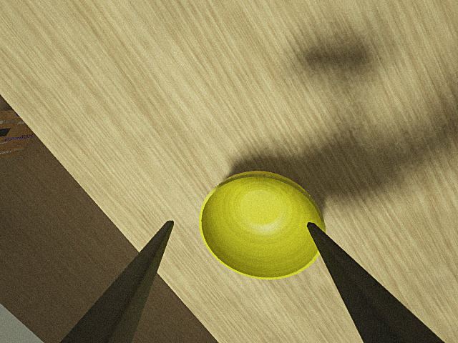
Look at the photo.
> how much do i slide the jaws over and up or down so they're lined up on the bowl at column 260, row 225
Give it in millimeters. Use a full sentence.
In the plane normal to the approach direction, the tool must move to align with the bowl at column 260, row 225 by 34 millimetres to the right and 77 millimetres down.
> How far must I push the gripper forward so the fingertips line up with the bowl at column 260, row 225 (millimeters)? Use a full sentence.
The bowl at column 260, row 225 lies ahead of the gripper tips, along the gripper axis, by 91 millimetres.
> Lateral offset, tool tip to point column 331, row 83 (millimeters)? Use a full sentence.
Measured sideways from the fingers, the position of point column 331, row 83 is 92 millimetres to the right.
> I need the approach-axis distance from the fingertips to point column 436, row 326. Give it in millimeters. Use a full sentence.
The fingertips would come level with point column 436, row 326 after a forward move of 37 millimetres.
